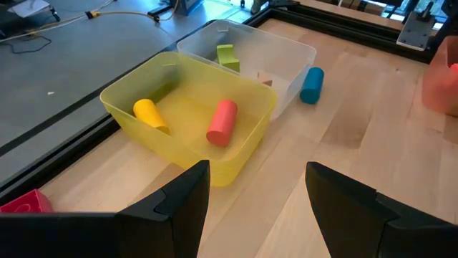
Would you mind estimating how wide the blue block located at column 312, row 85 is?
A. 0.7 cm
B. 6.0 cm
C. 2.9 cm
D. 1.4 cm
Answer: C
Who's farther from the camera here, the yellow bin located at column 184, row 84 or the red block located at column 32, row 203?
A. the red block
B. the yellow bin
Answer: B
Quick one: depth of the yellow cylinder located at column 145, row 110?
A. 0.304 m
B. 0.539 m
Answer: A
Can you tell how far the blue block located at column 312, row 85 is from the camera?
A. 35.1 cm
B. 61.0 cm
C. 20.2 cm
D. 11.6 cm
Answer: A
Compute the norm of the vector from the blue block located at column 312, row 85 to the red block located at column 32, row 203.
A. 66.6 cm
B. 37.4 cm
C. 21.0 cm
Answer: B
